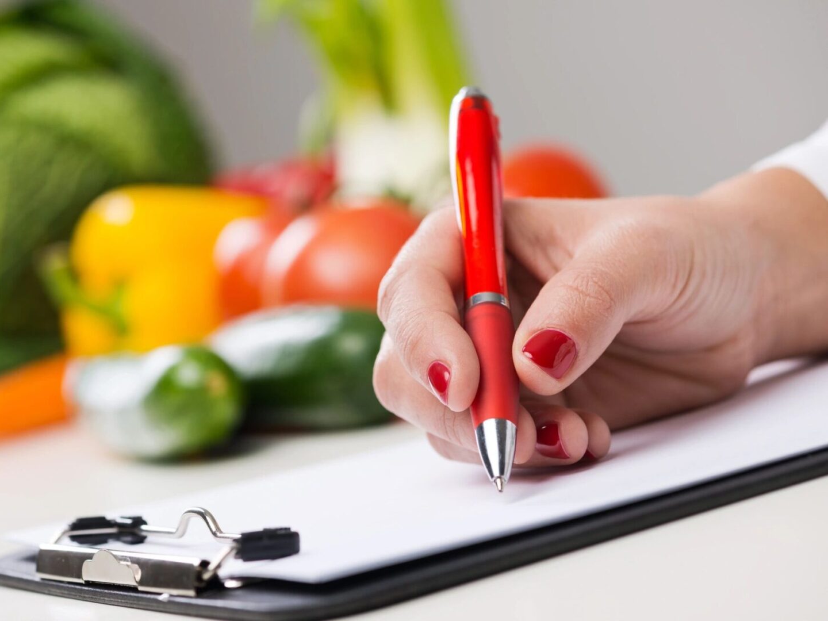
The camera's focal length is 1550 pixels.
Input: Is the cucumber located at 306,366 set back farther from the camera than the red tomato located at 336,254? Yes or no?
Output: No.
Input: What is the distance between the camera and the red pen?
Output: Roughly 19.1 inches.
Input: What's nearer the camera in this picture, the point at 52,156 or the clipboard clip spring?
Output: The clipboard clip spring.
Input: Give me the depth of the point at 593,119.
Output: Roughly 47.2 inches.
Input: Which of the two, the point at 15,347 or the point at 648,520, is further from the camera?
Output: The point at 15,347.
